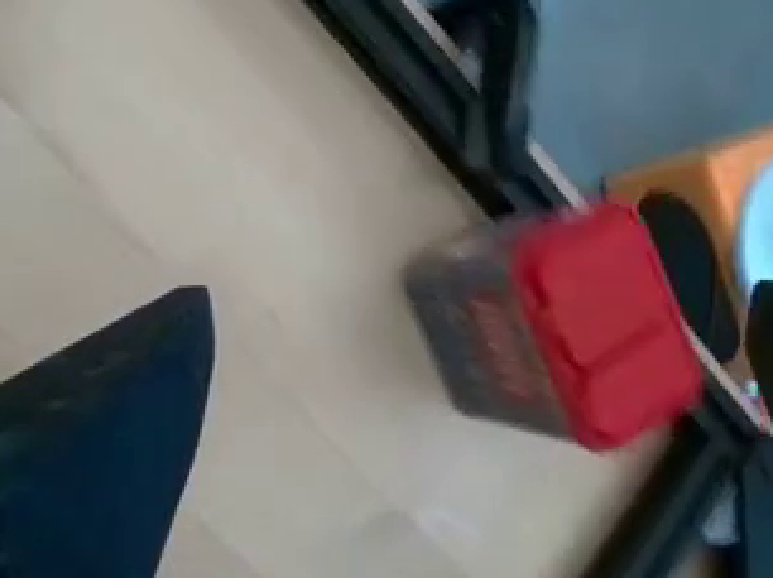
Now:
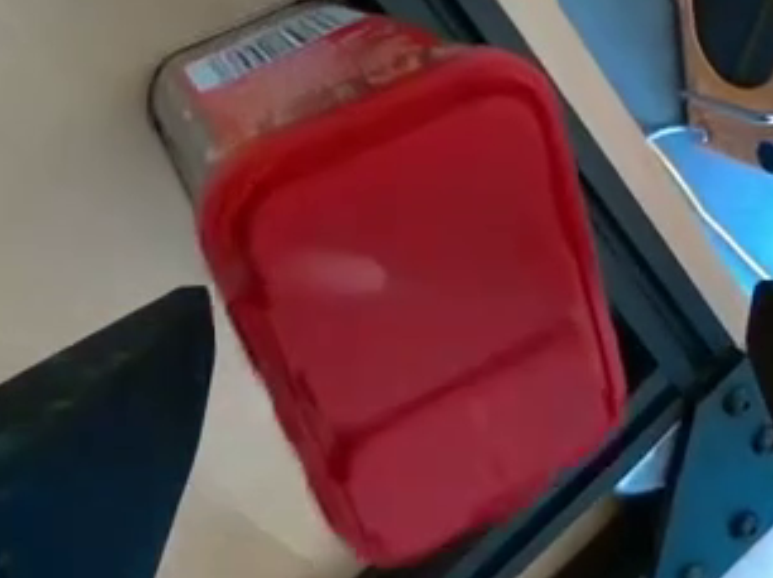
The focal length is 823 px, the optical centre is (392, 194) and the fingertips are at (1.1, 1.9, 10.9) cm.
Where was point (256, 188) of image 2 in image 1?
[539, 256]
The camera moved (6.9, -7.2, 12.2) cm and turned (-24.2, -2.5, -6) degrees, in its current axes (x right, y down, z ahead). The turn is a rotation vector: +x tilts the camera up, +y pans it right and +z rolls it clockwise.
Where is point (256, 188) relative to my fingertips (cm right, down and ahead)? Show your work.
Same point in image 1: (539, 256)
Lens distortion: small
With the camera's turn undone = (539, 256) rotated by (24.2, 2.5, 6) degrees = (598, -85)
Disparity in x = 598 - 256 = 342 px
Pixels from centre = 598 - 392 = 206 px
Depth = (focal length * move right - pixels from centre * move ahead) / disparity = (823 * 6.9 - 206 * 12.2) / 342 = (5678.7 - 2513.2) / 342 = 3165.5 / 342 = 9.3 cm
Right of the camera = (x - centre x) * depth / focal length = (256 - 392) * 9.3 / 823 = -1.5 cm
Down from the camera = (y - centre y) * depth / focal length = (188 - 194) * 9.3 / 823 = -0.1 cm
From the fingertips = (right, down, depth) - fingertips = (-1.5, -0.1, 9.3) - (1.1, 1.9, 10.9) = (-2.6, -2.0, -1.6) cm
Is that point where the fingertips would close? no
